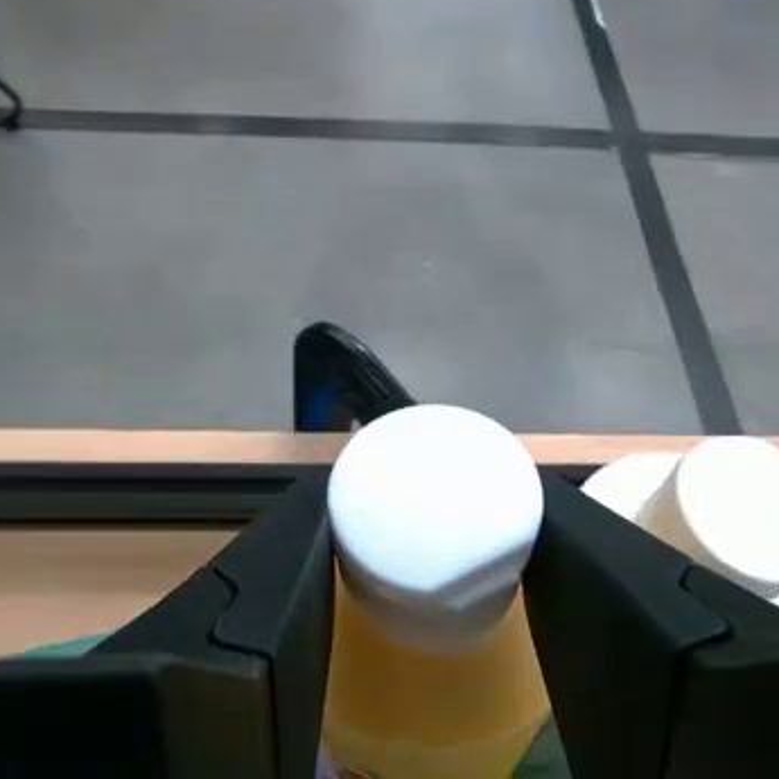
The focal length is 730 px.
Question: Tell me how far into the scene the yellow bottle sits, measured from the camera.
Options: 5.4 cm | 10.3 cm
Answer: 10.3 cm

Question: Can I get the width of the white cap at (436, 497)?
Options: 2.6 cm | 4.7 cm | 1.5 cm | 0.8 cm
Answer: 2.6 cm

